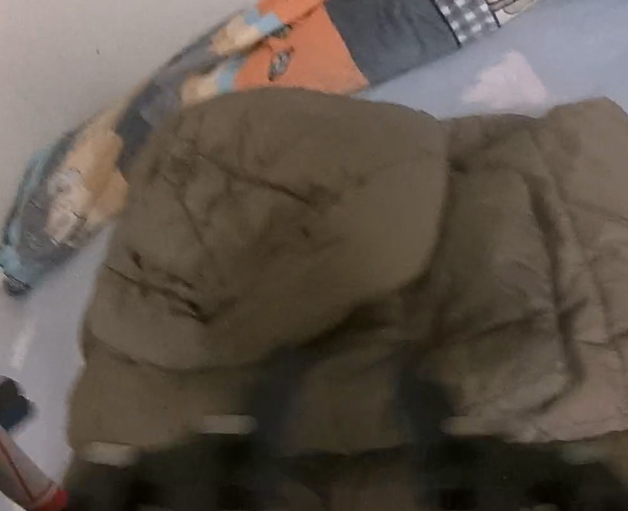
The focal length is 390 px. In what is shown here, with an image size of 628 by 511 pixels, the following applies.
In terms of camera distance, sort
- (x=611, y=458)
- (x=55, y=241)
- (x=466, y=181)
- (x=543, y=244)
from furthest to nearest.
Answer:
(x=55, y=241)
(x=466, y=181)
(x=543, y=244)
(x=611, y=458)

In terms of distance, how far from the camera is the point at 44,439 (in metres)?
0.426

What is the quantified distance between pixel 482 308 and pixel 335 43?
15.14 inches

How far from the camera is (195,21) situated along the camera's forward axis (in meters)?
0.843

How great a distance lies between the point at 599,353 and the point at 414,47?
0.384 meters

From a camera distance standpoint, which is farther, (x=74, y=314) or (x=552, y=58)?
(x=74, y=314)

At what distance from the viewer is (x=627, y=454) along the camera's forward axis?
4.22 inches

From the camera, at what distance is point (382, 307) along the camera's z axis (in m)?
0.185

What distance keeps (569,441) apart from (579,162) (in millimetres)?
140

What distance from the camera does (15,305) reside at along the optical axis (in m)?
0.850

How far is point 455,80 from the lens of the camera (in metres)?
0.371

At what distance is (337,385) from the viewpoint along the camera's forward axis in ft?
0.572

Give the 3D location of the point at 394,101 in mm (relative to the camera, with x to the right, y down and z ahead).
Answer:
(88, -171, 401)

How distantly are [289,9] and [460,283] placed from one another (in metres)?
0.491

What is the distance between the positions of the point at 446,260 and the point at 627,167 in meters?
0.117

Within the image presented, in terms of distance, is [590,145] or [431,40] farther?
[431,40]

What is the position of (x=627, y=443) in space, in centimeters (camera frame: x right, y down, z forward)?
(13.1, 8.1, 11.0)

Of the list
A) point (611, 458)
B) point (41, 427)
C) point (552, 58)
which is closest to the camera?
point (611, 458)

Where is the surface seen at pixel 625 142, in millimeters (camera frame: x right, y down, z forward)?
(172, -63, 158)

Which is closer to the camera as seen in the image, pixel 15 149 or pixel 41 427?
pixel 41 427

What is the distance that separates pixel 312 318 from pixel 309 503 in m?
0.100

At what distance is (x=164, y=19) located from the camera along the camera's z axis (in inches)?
32.86

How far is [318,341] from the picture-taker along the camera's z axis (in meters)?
0.191
